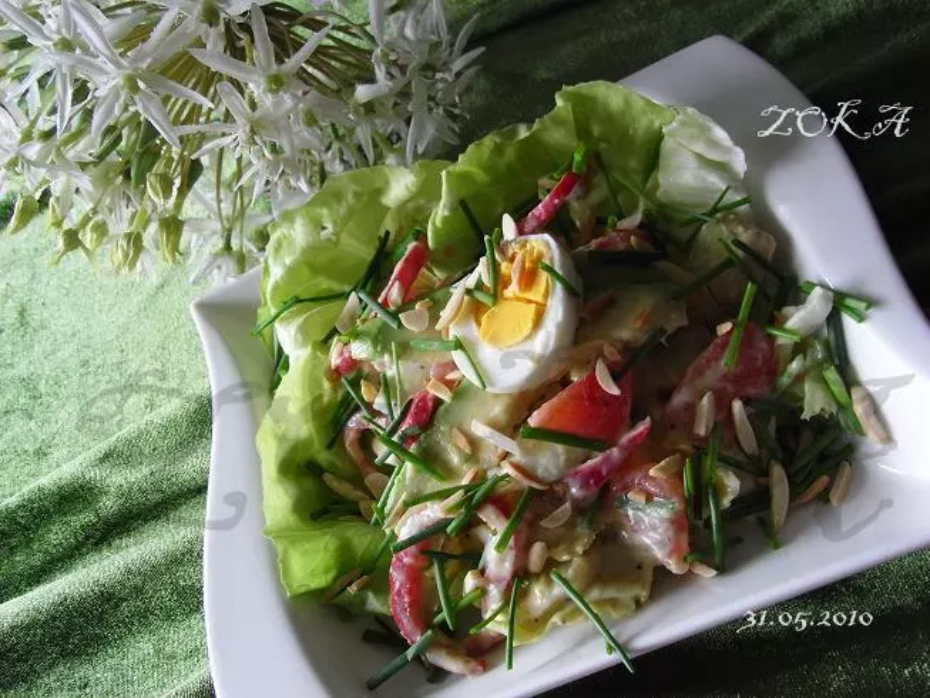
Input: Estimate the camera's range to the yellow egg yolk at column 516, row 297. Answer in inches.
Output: ~19.1 inches
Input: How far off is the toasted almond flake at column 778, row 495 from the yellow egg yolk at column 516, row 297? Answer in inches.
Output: ~4.0 inches
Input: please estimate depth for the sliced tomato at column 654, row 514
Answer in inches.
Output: ~18.4 inches
